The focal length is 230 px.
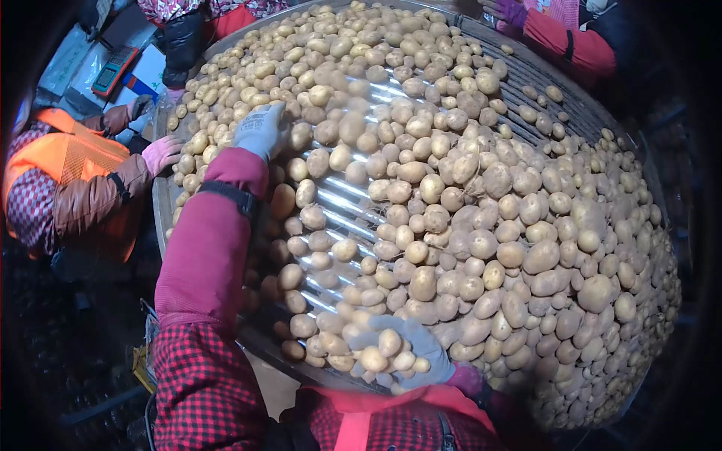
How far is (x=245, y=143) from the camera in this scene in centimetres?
31.5

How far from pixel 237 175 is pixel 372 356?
0.28 metres

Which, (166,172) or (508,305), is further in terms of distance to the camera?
(166,172)

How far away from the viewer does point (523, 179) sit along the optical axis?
0.901 ft

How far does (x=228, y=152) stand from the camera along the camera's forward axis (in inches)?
10.65

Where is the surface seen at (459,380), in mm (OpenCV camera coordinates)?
(147, 213, 250)

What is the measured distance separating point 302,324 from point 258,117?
1.161ft

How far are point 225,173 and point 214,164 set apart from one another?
3.0 centimetres

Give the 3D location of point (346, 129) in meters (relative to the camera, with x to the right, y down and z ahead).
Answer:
(-0.016, -0.173, 0.381)

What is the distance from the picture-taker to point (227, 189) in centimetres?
26.0

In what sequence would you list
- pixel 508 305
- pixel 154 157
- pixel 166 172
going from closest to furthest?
pixel 508 305, pixel 154 157, pixel 166 172

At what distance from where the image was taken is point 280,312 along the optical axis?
403 mm

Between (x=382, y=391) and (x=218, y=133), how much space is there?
66.0cm

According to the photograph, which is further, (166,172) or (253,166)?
(166,172)

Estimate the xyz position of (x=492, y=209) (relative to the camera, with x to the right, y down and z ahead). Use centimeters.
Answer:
(19.6, -2.7, 29.0)

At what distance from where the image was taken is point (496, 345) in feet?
0.88

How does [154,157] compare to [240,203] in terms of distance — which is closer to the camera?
[240,203]

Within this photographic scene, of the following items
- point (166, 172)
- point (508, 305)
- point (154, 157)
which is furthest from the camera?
point (166, 172)

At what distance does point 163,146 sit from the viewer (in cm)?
39.3

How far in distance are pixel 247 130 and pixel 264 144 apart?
0.135ft

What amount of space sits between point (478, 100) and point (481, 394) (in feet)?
1.78

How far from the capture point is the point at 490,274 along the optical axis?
0.897 feet

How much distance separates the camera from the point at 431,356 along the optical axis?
0.847ft
